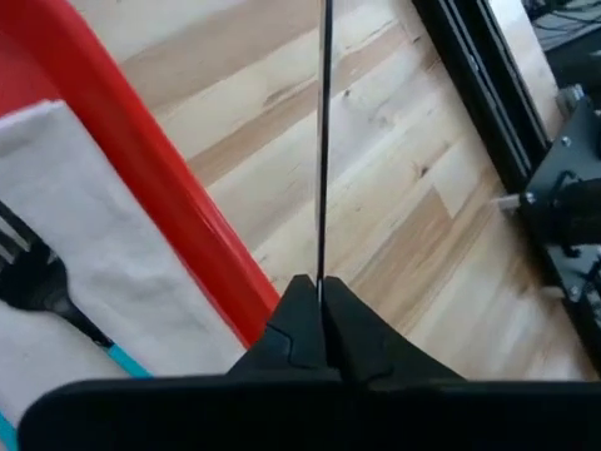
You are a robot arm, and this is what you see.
Depth check: which is nearer the camera, the fork located at (34, 278) or pixel (512, 167)? Answer: the fork located at (34, 278)
So how far away from us is pixel (436, 118) in this picture (mm)? Answer: 340 mm
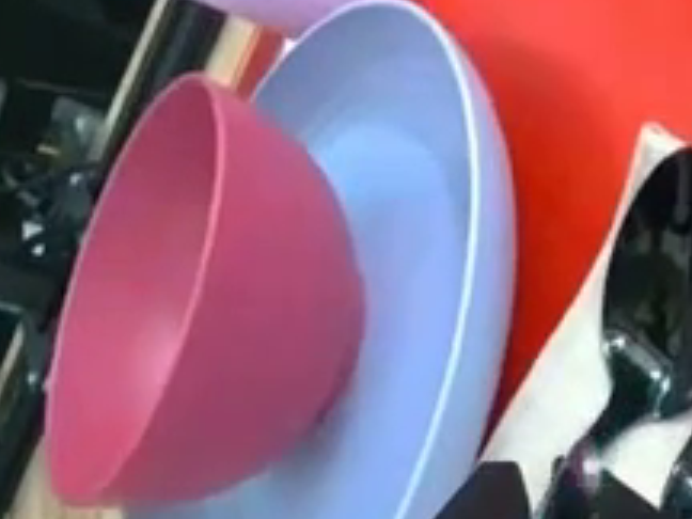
Depth check: which is nearer the camera, pixel (642, 273) or pixel (62, 107)? Answer: pixel (642, 273)
So how far away from us is pixel (43, 139) in this picture (mm)? Answer: 1009 mm
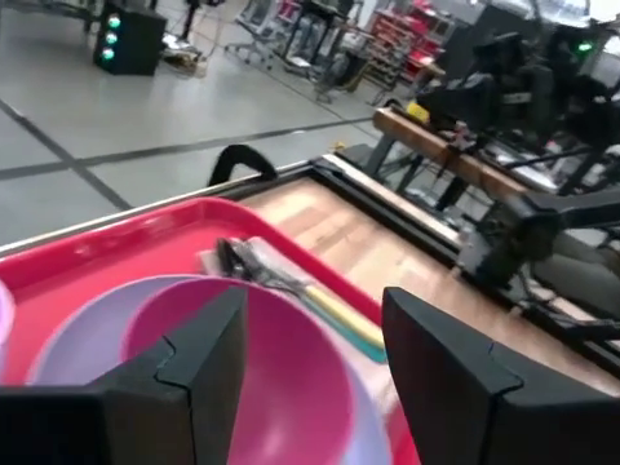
Depth check: which is nearer the camera, pixel (156, 150) or the cutlery located at (280, 279)? Answer: the cutlery located at (280, 279)
So how far away from us is pixel (231, 173) in this picture (mm)? Answer: 677 mm
